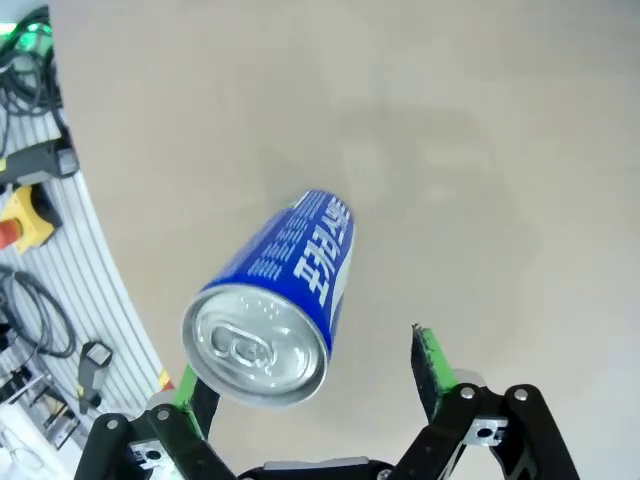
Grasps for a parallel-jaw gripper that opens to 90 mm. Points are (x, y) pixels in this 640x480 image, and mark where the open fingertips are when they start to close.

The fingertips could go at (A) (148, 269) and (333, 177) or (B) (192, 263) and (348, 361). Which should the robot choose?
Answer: B

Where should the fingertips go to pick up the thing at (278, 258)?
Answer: [[191, 263], [361, 349]]

